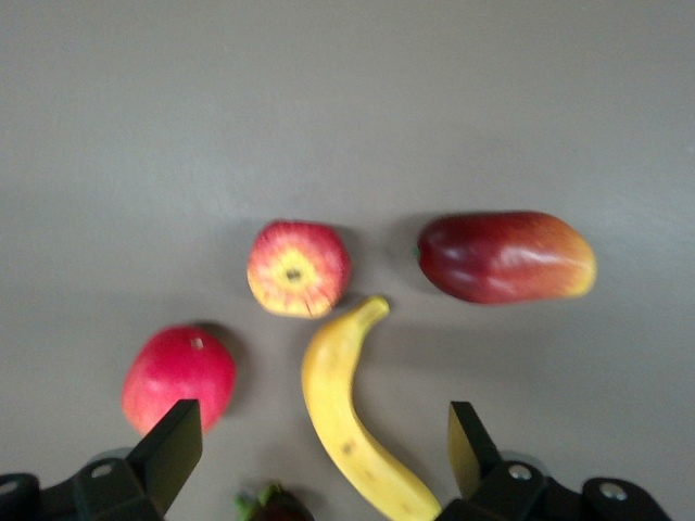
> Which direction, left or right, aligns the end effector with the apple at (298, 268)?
left
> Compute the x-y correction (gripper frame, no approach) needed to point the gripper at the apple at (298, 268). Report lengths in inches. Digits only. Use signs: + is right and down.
[-0.9, -2.0]
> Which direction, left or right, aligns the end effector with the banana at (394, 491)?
right
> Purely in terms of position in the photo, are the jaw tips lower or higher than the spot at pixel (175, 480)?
Higher
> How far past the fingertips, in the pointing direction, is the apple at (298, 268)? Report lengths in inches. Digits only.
4.3
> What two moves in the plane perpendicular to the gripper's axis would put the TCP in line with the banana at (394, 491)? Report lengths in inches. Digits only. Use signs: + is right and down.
[1.7, 4.6]
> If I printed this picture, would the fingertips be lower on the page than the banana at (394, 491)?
No
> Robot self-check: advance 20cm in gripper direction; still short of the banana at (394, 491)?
No
